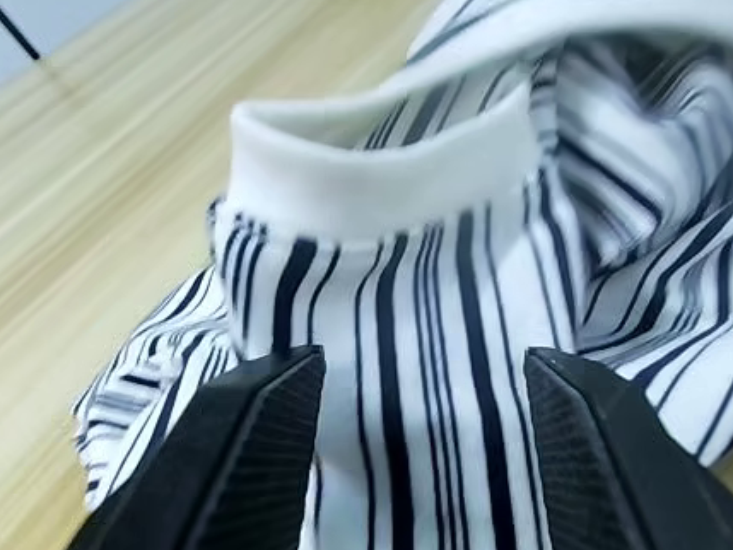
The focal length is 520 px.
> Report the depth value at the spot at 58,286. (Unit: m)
Approximately 0.294 metres
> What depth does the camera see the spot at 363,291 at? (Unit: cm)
Approximately 11.4 centimetres
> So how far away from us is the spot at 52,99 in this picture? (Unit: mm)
Approximately 613 millimetres
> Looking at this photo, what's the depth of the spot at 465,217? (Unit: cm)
Approximately 11.6 centimetres
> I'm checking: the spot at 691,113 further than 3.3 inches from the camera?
Yes
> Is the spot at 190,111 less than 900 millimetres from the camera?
Yes
